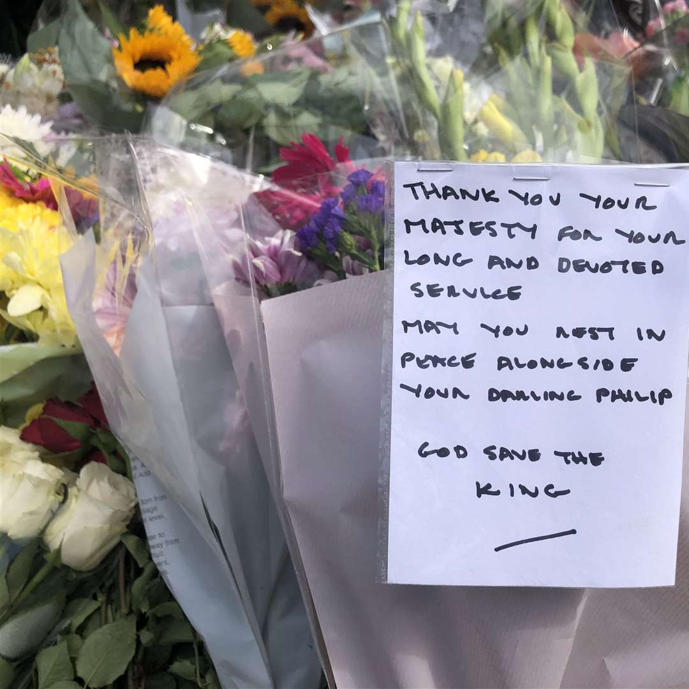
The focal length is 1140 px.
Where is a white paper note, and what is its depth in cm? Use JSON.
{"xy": [538, 372], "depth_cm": 54.3}
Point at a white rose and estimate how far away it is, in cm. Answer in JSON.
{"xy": [92, 517], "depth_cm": 64.0}
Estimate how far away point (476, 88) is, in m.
0.82
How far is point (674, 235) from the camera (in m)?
0.54
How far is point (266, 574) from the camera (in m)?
0.64
